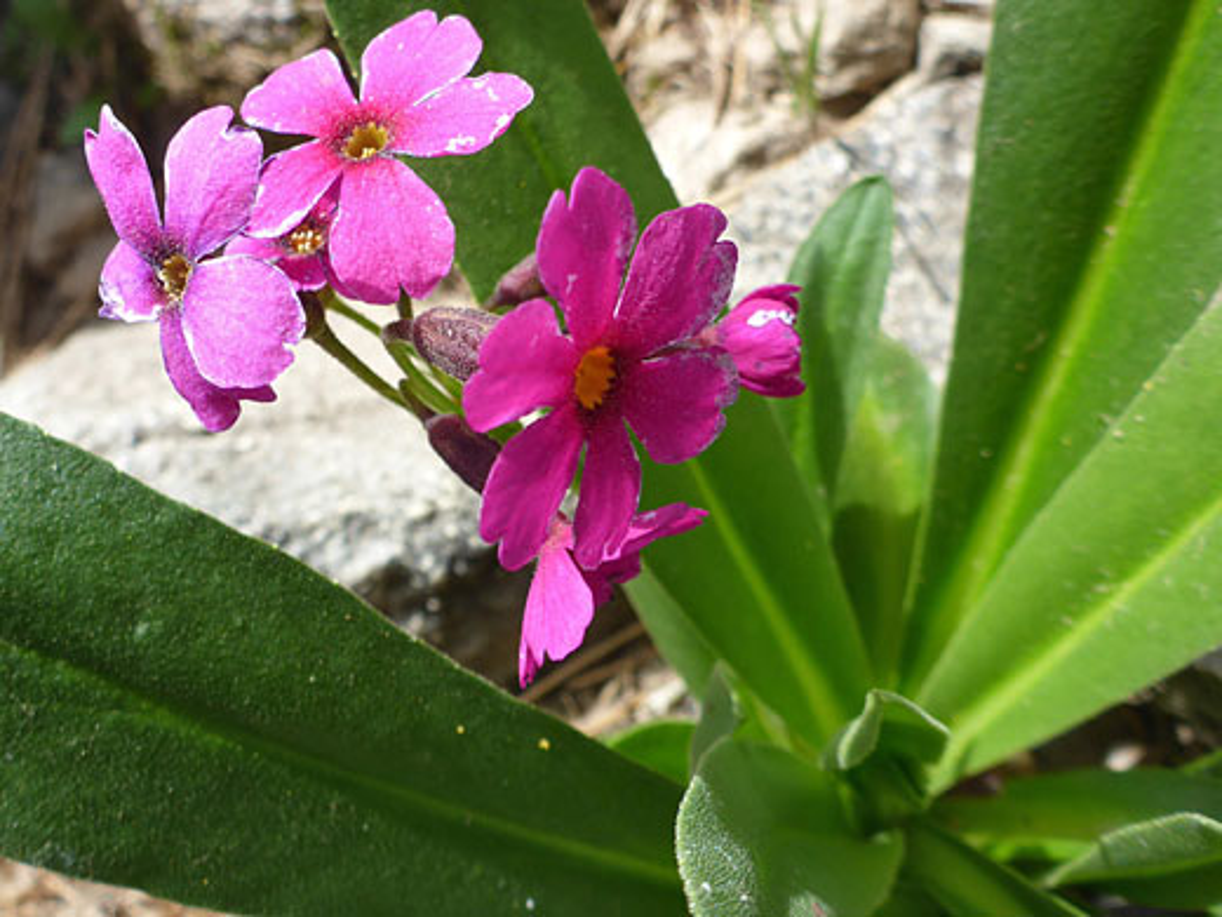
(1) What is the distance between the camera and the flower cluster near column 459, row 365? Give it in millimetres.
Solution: Approx. 120 mm
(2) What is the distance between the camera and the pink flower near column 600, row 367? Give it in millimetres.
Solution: Approx. 116 mm
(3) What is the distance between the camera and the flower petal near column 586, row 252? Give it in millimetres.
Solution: Approx. 110 mm
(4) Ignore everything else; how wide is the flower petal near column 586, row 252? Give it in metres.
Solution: Approx. 0.005 m
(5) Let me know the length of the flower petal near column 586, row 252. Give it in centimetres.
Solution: Approx. 1.0 cm
